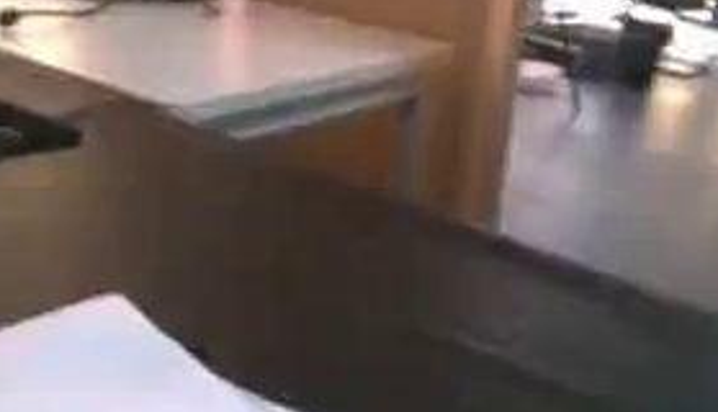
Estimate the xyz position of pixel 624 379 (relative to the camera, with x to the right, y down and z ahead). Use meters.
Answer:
(0.151, 0.099, 0.470)

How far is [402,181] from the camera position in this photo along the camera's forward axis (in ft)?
4.53

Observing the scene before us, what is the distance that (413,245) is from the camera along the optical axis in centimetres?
61.3

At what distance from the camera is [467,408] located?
16.84 inches

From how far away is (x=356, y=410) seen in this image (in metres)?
0.42

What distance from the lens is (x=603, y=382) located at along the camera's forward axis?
465 millimetres

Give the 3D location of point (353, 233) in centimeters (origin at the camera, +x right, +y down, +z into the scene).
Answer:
(-0.4, 2.1, 62.9)

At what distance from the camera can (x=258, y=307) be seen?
20.11 inches

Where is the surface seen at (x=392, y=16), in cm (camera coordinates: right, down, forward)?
(5.8, -32.2, 150.2)

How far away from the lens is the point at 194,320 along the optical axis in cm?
48.9

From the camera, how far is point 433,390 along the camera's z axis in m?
0.44

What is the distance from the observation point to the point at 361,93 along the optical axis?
122.9cm
